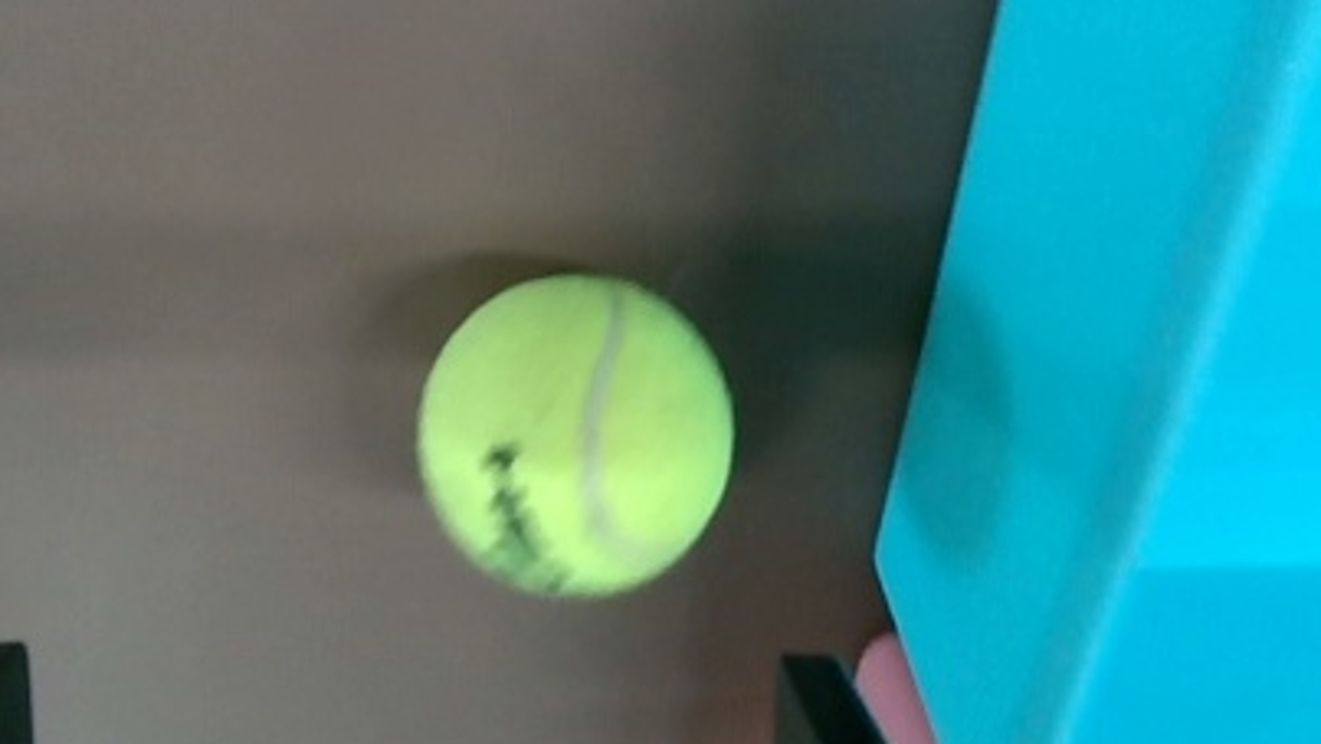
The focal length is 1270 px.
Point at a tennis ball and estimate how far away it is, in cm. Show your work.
Pixel: (578, 430)
Edge pixels: (563, 594), (588, 277)
Span in the image = √((588 − 563)² + (594 − 277)²) = 318 px
Physical span ≈ 6.6 cm
Depth = focal length × physical span ÷ span in the image = 1270 × 6.6 ÷ 318 = 26.4 cm
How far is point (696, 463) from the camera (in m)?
0.259
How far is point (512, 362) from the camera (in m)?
0.257
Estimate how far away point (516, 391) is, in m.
0.254
